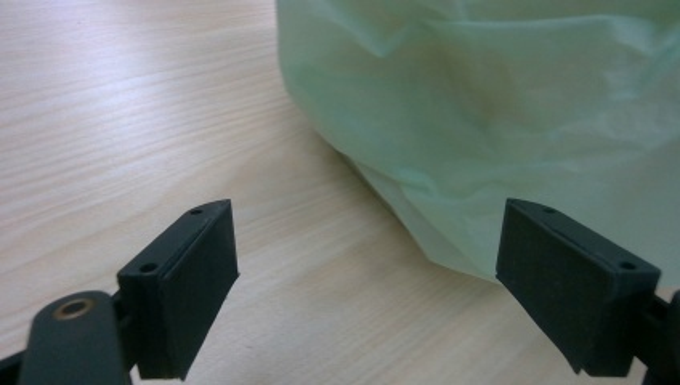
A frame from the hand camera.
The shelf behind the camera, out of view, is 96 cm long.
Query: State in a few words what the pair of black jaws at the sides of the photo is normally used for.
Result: gripping and holding objects
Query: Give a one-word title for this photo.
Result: Gripper
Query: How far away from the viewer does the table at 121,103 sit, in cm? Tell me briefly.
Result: Maybe 21.3 cm.
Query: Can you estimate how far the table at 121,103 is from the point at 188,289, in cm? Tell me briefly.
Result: Estimated: 18.9 cm.
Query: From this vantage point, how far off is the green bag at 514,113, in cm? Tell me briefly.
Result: Maybe 11.0 cm.
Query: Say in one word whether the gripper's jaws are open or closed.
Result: Open
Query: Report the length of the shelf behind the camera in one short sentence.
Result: The shelf behind the camera is 96 cm long.
